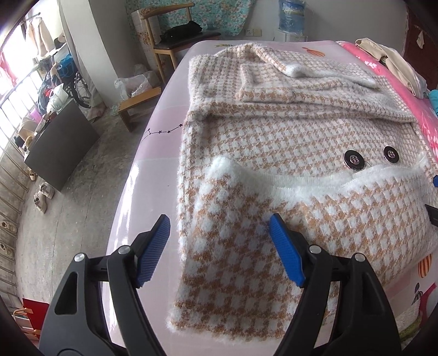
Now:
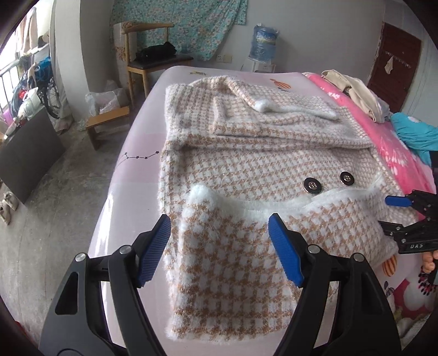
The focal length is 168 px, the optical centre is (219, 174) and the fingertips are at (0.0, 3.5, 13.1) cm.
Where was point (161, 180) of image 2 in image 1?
[182, 153]
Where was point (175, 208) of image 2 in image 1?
[194, 184]
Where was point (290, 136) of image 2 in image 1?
[327, 102]
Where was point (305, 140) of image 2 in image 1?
[344, 107]
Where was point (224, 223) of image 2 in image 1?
[247, 202]
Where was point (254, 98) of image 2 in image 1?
[284, 63]
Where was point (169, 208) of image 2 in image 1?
[188, 184]
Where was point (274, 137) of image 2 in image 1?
[309, 102]
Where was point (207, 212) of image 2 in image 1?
[227, 189]
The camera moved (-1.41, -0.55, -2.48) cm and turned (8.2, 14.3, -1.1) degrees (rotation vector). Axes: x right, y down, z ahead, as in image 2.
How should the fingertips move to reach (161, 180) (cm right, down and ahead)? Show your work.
Match in image 1: (182, 153)
Lens distortion: too large to triangulate
Estimated depth ~ 18.6 cm
Right of the camera ~ -6.8 cm
Down from the camera ~ 0.6 cm
Offset = (right, down, depth) - fingertips = (-6.8, 0.6, 18.6) - (0.0, 3.5, 13.1) = (-6.8, -2.9, 5.5) cm
Between the fingers? no
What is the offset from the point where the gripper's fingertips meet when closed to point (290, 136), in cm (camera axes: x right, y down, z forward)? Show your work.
Match in image 1: (327, 102)
Lens distortion: too large to triangulate
Estimated depth ~ 23.0 cm
Right of the camera ~ 10.5 cm
Down from the camera ~ -5.7 cm
Offset = (right, down, depth) - fingertips = (10.5, -5.7, 23.0) - (0.0, 3.5, 13.1) = (10.5, -9.2, 9.9) cm
Between the fingers? no
